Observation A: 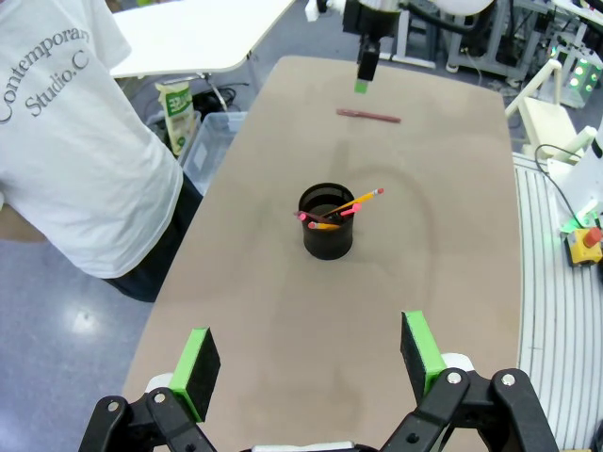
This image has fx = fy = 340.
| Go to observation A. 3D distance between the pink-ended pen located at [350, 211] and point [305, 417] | 30.1 cm. |
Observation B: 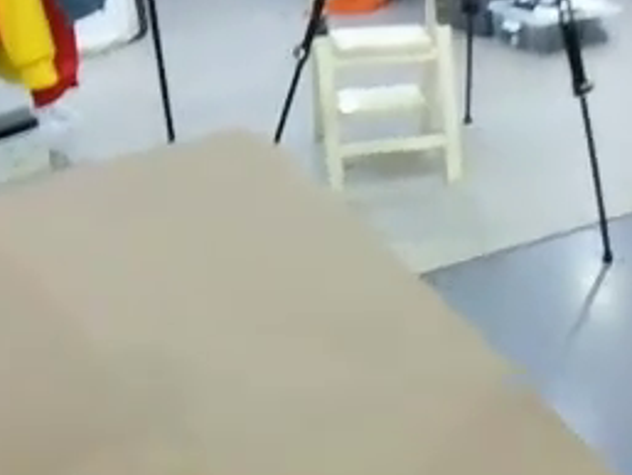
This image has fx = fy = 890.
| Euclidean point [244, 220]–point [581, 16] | 357.4 cm. |
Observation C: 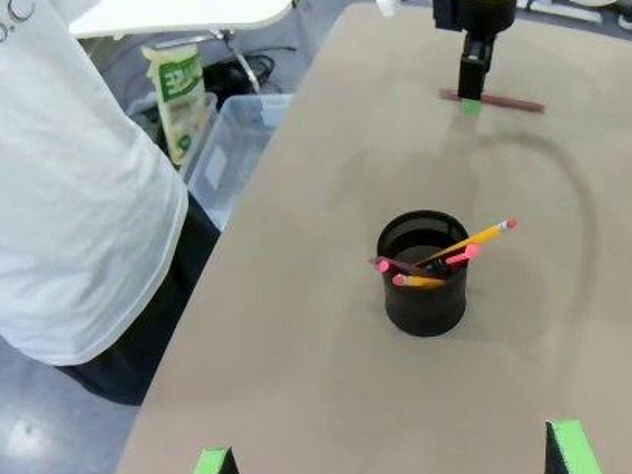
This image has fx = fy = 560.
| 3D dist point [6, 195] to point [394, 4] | 48.4 cm. |
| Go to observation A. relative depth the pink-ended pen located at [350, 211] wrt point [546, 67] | -44.0 cm. |
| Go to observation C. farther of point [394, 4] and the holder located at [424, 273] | Point [394, 4]. |
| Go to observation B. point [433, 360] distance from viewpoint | 59.4 cm. |
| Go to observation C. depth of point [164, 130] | 191.3 cm. |
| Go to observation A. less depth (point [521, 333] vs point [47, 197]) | Point [47, 197]. |
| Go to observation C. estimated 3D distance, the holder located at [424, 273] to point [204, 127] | 165.9 cm. |
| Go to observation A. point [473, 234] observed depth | 55.7 cm. |
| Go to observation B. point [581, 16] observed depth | 395.5 cm. |
